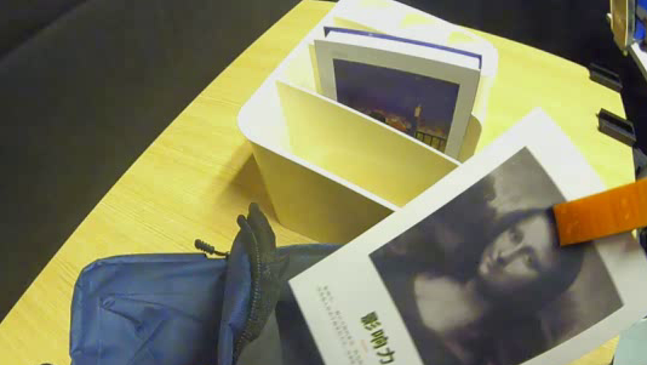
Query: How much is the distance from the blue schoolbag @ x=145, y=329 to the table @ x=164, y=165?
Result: 34.5 cm or so.
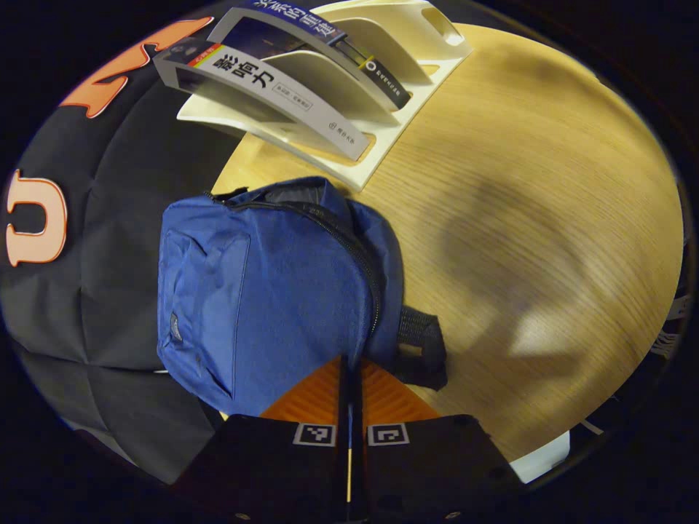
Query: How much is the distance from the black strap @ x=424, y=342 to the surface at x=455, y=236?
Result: 9.6 cm or so.
